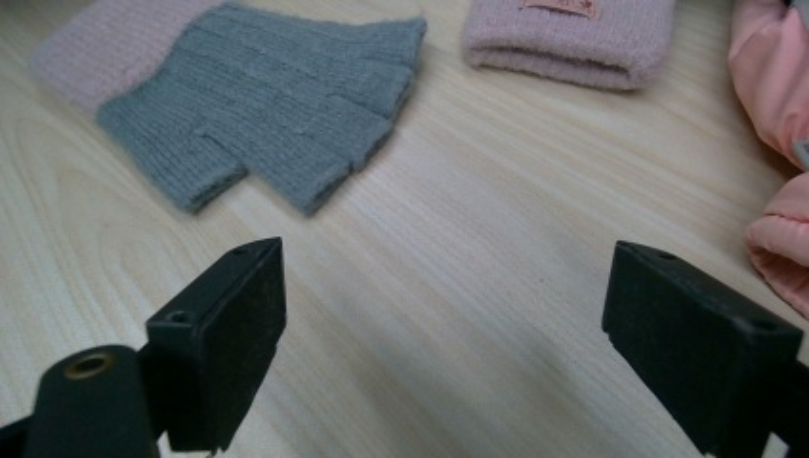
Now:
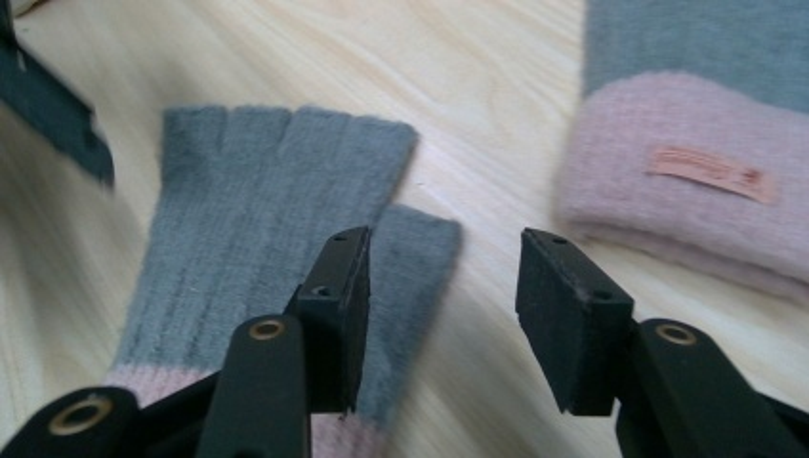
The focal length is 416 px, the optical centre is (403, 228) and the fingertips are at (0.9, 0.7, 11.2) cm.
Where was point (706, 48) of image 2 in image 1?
out of view
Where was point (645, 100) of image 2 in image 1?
out of view
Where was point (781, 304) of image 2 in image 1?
[614, 96]
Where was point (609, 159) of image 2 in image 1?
[494, 4]
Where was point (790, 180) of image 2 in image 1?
[609, 6]
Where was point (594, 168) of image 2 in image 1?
[485, 10]
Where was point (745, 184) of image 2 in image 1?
[581, 7]
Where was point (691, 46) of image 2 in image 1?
out of view
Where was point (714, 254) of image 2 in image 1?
[565, 58]
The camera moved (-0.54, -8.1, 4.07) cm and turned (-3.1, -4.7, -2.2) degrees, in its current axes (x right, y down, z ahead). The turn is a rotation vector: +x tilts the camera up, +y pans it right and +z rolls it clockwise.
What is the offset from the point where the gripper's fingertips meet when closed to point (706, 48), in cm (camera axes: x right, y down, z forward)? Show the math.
Match in image 1: out of view, so can't triangulate
Estimated depth ~ 13.7 cm
Right of the camera = (x - centre x) * depth / focal length = (706 - 403) * 13.7 / 416 = 10.0 cm
Down from the camera = (y - centre y) * depth / focal length = (48 - 228) * 13.7 / 416 = -5.9 cm
From the fingertips = (right, down, depth) - fingertips = (10.0, -5.9, 13.7) - (0.9, 0.7, 11.2) = (9.1, -6.6, 2.5) cm
Between the fingers? no
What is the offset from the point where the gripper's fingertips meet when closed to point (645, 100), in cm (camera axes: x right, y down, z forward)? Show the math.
Match in image 1: out of view, so can't triangulate
Estimated depth ~ 13.0 cm
Right of the camera = (x - centre x) * depth / focal length = (645 - 403) * 13.0 / 416 = 7.6 cm
Down from the camera = (y - centre y) * depth / focal length = (100 - 228) * 13.0 / 416 = -4.0 cm
From the fingertips = (right, down, depth) - fingertips = (7.6, -4.0, 13.0) - (0.9, 0.7, 11.2) = (6.7, -4.7, 1.8) cm
Between the fingers? no
